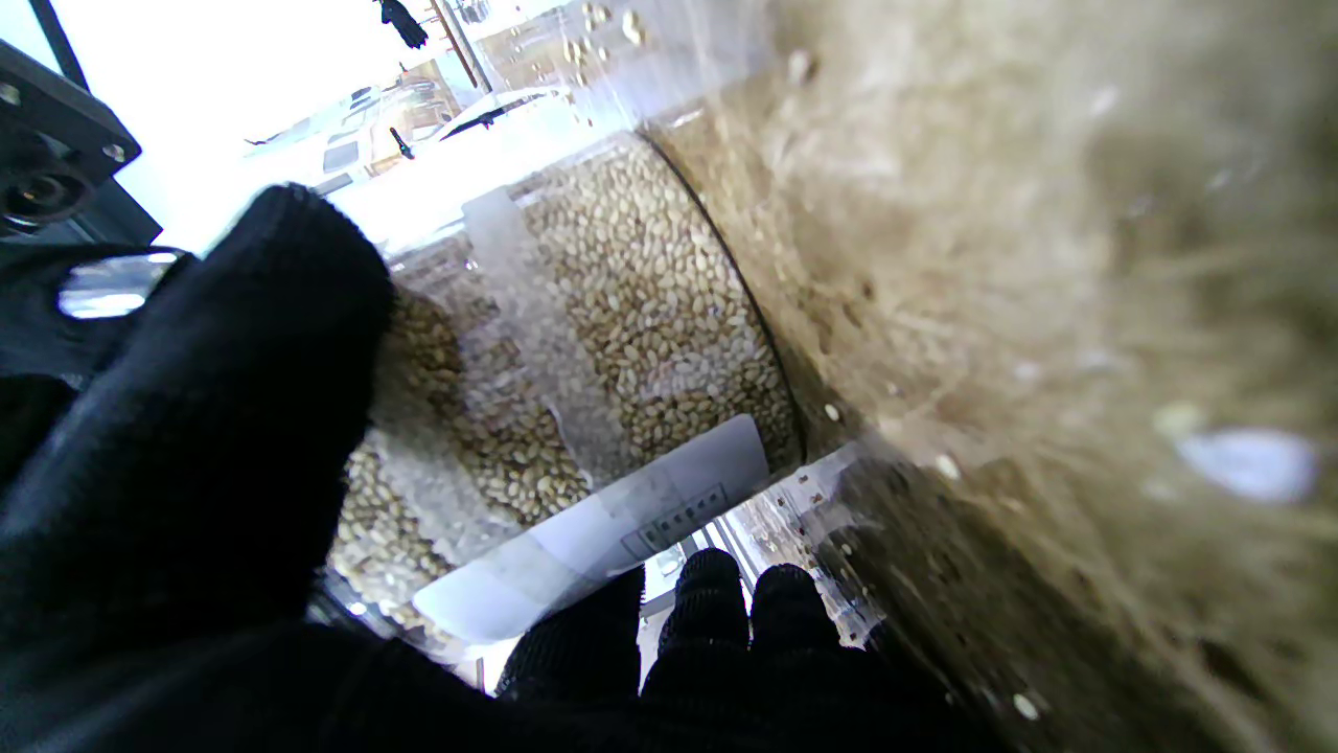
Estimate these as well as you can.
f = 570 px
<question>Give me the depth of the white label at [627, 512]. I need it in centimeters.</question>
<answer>9.0</answer>
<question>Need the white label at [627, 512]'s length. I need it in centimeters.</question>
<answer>5.8</answer>
